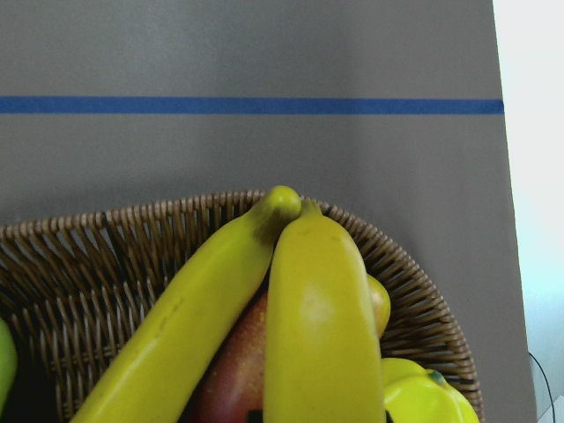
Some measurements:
Prompt: depth of the surface at x=425, y=405
(in metres)
Response: 0.171 m

Prompt: Which would the camera see as farther away: the surface at x=106, y=385 or the surface at x=480, y=278?
Response: the surface at x=480, y=278

Prompt: If I'm looking through this camera, how far away is the surface at x=300, y=13? (in metres)
Response: 0.253 m

Prompt: So which is further, the surface at x=235, y=93 or the surface at x=333, y=287?
Response: the surface at x=235, y=93

